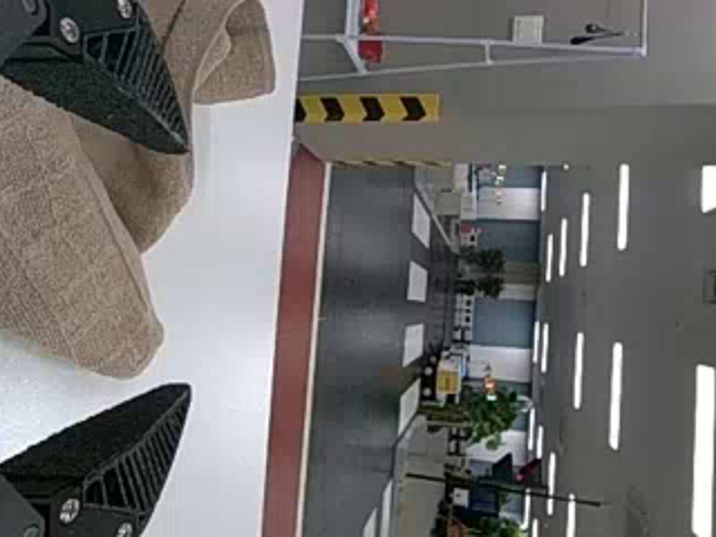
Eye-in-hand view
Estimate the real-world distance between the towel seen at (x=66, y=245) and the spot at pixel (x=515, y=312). That's roughly 14.70 m.
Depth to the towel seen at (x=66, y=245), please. Around 0.28 m.
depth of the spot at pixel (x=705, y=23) The spot at pixel (x=705, y=23) sits about 1.90 m away.
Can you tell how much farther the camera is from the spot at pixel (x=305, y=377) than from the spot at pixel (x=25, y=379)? I'd say 2.78 m.
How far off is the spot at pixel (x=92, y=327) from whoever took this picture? Roughly 0.30 m.
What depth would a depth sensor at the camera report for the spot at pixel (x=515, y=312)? Approximately 14.10 m.
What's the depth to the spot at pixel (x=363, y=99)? Close to 2.27 m.
